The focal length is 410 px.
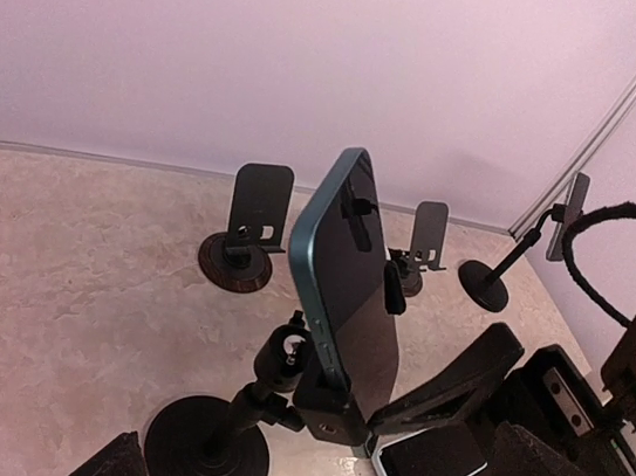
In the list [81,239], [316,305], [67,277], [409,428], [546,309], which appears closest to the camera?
[316,305]

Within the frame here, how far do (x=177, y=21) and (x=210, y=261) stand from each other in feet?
1.00

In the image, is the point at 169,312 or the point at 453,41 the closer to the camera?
the point at 169,312

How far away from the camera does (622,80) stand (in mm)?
696

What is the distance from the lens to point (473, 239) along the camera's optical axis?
0.83 m

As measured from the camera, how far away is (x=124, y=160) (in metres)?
0.56

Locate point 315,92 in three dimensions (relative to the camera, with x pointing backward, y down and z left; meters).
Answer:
(-0.587, -0.214, 0.003)

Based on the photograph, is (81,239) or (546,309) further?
(546,309)

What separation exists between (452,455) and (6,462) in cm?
44.2

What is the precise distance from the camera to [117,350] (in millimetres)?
355

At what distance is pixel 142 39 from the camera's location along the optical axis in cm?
45.3

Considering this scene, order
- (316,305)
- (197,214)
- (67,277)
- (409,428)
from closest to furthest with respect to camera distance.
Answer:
(316,305), (409,428), (67,277), (197,214)

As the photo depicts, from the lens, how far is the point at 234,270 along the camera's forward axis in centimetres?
47.9

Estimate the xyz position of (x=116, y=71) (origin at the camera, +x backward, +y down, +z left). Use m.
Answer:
(-0.473, -0.222, 0.265)

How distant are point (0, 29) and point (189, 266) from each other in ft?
1.32

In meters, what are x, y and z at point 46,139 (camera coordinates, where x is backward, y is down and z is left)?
(-0.506, -0.148, 0.398)

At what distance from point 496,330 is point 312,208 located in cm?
11.1

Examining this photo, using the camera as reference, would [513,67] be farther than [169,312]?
Yes

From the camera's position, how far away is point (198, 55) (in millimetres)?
495

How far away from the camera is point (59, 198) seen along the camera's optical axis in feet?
1.45

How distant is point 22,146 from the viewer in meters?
0.49

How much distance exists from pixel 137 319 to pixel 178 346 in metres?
0.05

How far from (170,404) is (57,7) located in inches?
18.64
